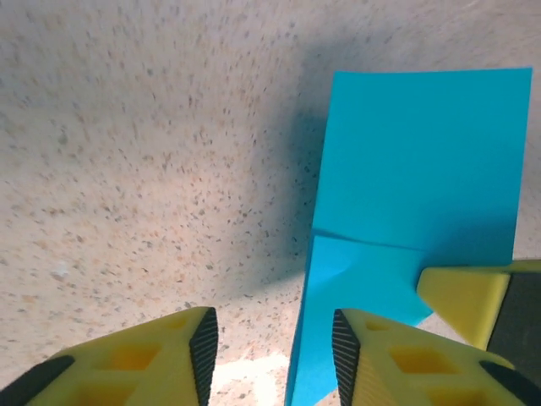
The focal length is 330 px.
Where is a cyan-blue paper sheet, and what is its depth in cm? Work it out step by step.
Pixel: (421, 172)
Edge pixels: (313, 222), (511, 252)
Size in the image = √((511 − 313)² + (252 − 222)²) = 200 px
Actual size ≈ 9.9 cm
Distance = focal length × actual size / size in the image = 330 × 9.9 / 200 = 16.3 cm
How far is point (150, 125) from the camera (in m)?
0.196
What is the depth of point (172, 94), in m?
0.201
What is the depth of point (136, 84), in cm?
19.3
